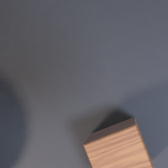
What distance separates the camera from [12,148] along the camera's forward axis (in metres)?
0.28

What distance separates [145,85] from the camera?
26.2 cm

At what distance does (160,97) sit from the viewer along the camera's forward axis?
0.853ft

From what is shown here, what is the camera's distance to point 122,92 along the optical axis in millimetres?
266

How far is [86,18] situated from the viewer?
10.63 inches

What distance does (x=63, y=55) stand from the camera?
0.899ft

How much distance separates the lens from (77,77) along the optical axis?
0.893 feet
